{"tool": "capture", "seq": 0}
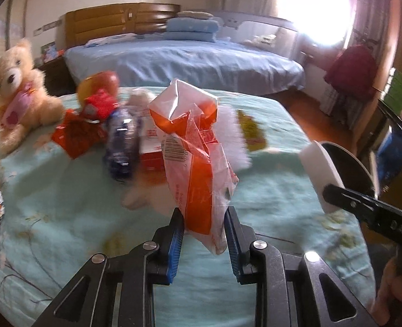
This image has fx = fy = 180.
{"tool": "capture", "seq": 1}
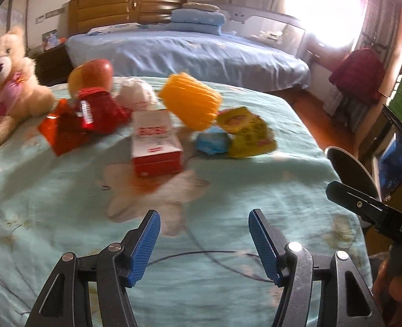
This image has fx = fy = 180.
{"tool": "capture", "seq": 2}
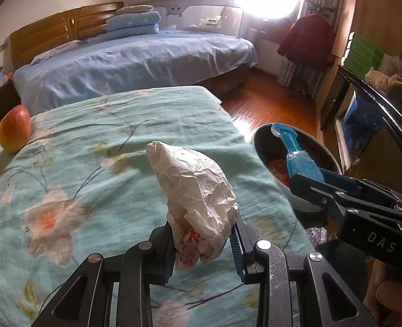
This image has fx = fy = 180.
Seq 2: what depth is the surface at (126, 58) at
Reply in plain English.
I'd say 19.2 inches.

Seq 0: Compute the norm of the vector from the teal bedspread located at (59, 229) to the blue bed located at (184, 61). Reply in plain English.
Around 23.2 inches.

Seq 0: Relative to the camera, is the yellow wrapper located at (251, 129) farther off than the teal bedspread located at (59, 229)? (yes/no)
yes

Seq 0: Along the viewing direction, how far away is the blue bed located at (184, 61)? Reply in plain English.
About 21.0 inches.

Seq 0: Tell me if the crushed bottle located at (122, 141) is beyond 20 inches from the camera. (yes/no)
no

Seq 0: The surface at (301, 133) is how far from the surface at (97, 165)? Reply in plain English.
14.7 inches or so.

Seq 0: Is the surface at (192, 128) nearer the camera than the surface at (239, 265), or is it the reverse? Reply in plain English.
The surface at (239, 265), it seems.

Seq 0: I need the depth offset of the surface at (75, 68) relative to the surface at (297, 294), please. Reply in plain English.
Roughly 30.6 inches farther from the camera.

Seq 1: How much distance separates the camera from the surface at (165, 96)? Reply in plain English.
7.7 inches, roughly.

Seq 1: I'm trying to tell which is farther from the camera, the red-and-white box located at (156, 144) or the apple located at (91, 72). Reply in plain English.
The apple.

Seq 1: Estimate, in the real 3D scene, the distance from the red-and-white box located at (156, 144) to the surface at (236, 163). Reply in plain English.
The distance is about 3.8 inches.

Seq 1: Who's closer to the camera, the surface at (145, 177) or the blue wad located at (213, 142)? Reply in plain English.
The nearer one is the surface at (145, 177).

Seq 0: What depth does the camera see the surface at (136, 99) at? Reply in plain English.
Somewhere near 9.7 inches.

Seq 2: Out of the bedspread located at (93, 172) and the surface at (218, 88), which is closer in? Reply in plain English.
Pretty sure it's the bedspread located at (93, 172).

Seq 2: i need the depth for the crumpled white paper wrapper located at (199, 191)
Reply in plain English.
That's 3.2 inches.

